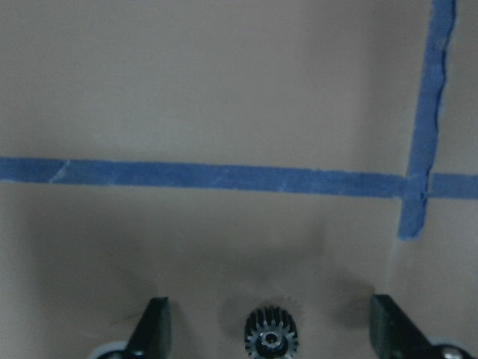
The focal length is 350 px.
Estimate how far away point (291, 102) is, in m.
0.129
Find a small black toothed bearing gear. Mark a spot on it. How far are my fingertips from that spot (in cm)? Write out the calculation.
Where the fingertips would meet: pixel (267, 304), depth ~ 16.0 cm
Small black toothed bearing gear: pixel (269, 330), depth ~ 14.4 cm
Ahead = object depth - fingertip depth = 14.4 - 16.0 = -1.6 cm
Right of the fingertips ~ 0.0 cm
Down from the fingertips ~ 0.5 cm
Total distance = sqrt(ahead**2 + right**2 + down**2) = sqrt((-1.6)**2 + 0.0**2 + 0.5**2) = 1.7 cm
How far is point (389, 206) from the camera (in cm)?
13.7
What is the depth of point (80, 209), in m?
0.138
